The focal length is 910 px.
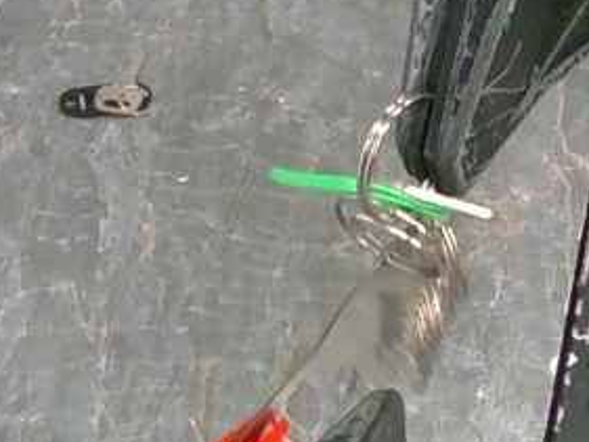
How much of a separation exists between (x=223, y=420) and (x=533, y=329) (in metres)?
0.168

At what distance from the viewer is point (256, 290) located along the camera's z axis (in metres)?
0.492

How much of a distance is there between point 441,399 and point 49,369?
7.40 inches

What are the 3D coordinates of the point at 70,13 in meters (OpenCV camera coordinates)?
(-0.126, -0.121, 0.592)

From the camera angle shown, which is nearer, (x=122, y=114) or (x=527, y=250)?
(x=527, y=250)

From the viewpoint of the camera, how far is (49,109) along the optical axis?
55.1 cm

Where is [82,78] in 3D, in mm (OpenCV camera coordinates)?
(-114, -79, 565)

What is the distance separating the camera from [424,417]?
17.81 inches

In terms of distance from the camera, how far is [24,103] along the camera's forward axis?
55.3 cm

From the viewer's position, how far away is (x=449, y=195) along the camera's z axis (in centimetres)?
15.6

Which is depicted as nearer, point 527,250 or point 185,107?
point 527,250

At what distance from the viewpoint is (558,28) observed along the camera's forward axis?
0.161m

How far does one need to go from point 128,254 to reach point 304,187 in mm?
100

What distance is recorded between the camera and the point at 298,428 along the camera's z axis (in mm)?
447

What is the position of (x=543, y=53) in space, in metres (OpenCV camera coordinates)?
(0.044, -0.030, 0.159)

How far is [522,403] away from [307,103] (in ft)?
0.732

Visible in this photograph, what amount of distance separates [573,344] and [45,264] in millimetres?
276

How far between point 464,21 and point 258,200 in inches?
15.00

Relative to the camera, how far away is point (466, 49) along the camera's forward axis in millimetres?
145

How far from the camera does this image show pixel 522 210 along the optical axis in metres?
0.524
